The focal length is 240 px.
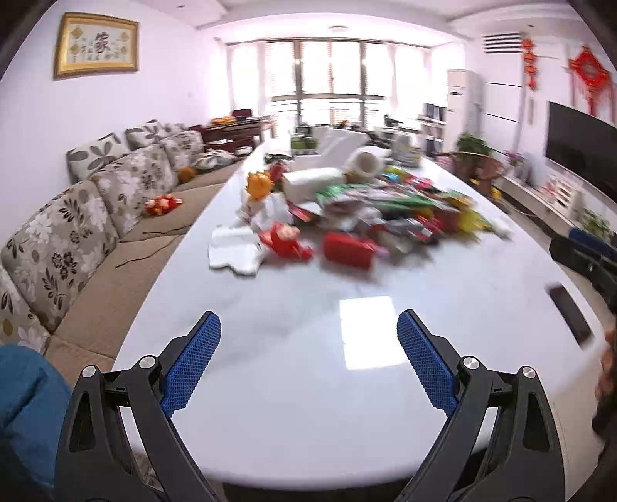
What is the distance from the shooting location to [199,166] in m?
2.05

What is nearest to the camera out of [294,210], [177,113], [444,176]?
[294,210]

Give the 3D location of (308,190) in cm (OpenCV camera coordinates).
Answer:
(-0.2, -11.0, 42.4)

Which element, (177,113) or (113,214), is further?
(177,113)

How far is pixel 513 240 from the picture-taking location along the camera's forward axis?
0.39 meters

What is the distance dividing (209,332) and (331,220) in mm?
295

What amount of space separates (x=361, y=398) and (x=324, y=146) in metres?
0.47

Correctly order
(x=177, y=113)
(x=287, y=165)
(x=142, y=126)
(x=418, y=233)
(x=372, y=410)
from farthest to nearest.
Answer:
(x=177, y=113) → (x=142, y=126) → (x=287, y=165) → (x=418, y=233) → (x=372, y=410)

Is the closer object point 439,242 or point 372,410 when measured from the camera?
point 372,410

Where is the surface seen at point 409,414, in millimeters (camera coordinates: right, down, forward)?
(92, 151, 168)

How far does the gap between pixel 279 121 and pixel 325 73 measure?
137.2 centimetres

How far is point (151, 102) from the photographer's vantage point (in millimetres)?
1556

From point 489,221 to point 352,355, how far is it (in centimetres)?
44.3

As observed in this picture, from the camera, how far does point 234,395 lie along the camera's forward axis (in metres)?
0.19

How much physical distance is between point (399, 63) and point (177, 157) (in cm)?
440.8

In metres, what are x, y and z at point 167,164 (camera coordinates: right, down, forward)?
(-1.217, -0.738, 1.668)

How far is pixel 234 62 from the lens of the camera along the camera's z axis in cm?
324.5

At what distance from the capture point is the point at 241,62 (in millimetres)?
3282

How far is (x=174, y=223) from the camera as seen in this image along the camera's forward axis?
1244 millimetres

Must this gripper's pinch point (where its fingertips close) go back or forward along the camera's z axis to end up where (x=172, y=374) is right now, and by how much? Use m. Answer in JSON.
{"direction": "back", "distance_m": 0.067}

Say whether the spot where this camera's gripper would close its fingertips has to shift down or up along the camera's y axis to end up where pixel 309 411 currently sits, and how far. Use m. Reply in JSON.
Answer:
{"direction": "down", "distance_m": 0.111}

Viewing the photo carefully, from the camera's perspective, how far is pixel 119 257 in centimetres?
100.2

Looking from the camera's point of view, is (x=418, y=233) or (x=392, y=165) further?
(x=392, y=165)

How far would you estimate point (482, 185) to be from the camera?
113.5 cm

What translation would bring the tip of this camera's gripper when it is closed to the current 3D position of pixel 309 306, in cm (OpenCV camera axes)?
(0.0, 3.3, 16.0)

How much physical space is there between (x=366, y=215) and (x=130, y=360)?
1.240 feet

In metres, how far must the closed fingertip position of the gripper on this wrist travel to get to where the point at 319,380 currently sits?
0.12
